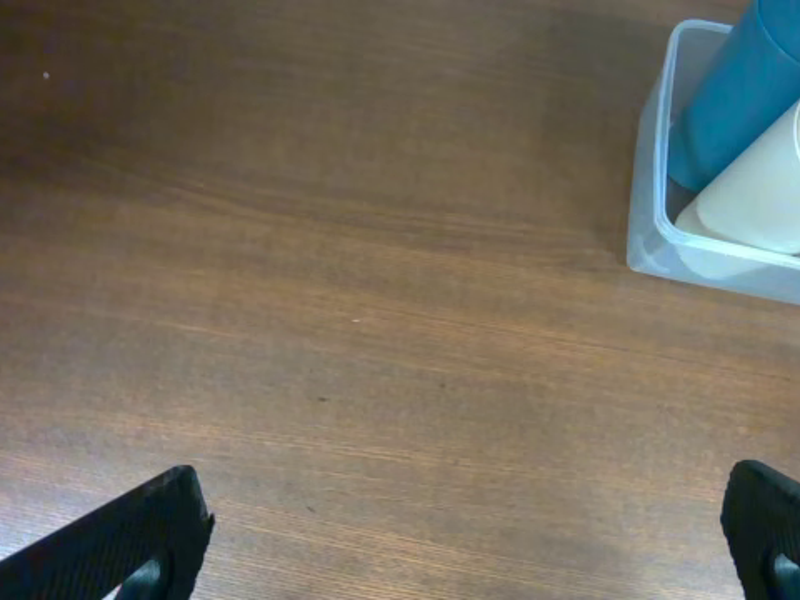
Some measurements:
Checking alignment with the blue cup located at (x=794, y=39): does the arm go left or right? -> Right
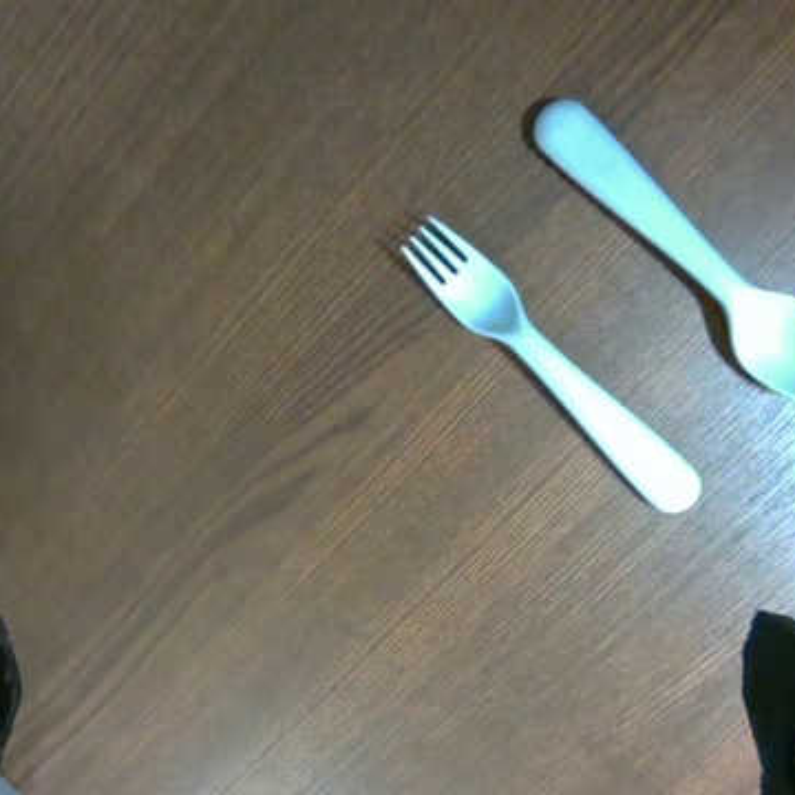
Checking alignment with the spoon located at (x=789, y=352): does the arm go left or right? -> Right
